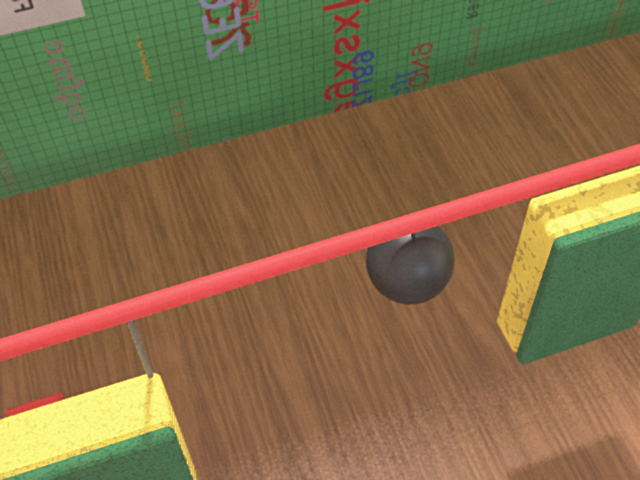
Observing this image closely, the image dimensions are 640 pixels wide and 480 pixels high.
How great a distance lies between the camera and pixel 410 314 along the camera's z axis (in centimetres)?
52.2

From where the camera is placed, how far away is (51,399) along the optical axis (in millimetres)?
480

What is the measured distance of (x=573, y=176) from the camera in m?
0.336

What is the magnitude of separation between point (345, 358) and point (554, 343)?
14.1 cm

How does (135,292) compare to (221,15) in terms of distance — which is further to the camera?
(221,15)

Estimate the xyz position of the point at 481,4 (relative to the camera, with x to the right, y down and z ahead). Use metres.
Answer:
(0.121, -0.177, 0.657)

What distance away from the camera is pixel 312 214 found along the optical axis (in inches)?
22.33

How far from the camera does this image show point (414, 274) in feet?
1.090

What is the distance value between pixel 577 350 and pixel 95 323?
30.7 centimetres

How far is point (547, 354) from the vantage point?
409 mm

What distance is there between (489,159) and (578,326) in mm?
217

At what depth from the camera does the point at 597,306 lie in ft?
1.266

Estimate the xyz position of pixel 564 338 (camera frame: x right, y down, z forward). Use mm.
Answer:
(112, 45, 401)

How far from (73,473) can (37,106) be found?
0.336m

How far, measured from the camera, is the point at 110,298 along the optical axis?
53.2 centimetres

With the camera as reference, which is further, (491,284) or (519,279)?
(491,284)

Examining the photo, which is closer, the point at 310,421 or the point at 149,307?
the point at 149,307
